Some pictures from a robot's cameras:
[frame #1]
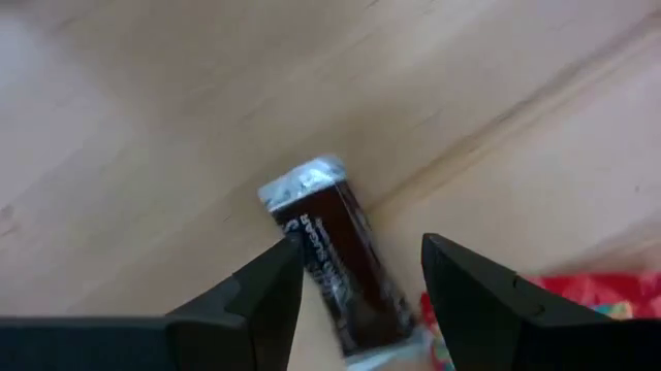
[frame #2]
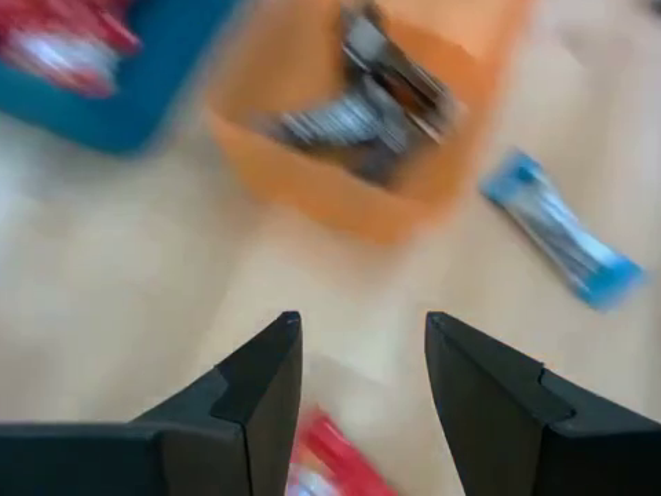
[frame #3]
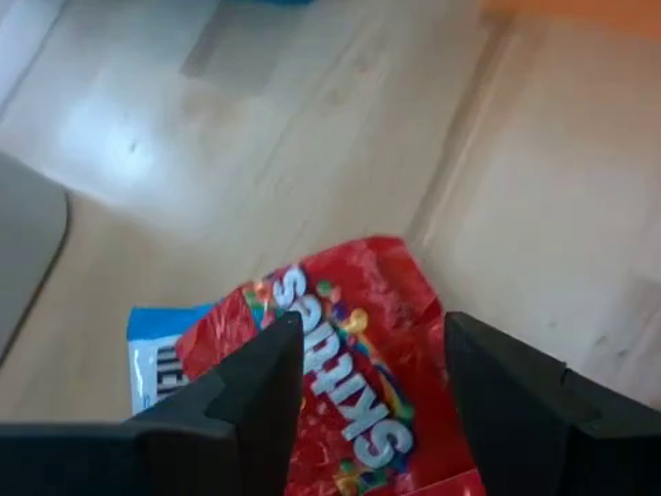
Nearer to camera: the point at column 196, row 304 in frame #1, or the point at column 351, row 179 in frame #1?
The point at column 196, row 304 in frame #1.

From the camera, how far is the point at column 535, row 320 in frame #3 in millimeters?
About 119 mm.

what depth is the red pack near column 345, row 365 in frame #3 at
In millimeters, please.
About 116 mm.

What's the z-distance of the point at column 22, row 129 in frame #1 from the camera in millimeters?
About 118 mm.

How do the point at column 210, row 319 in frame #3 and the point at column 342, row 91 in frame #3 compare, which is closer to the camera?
The point at column 210, row 319 in frame #3.

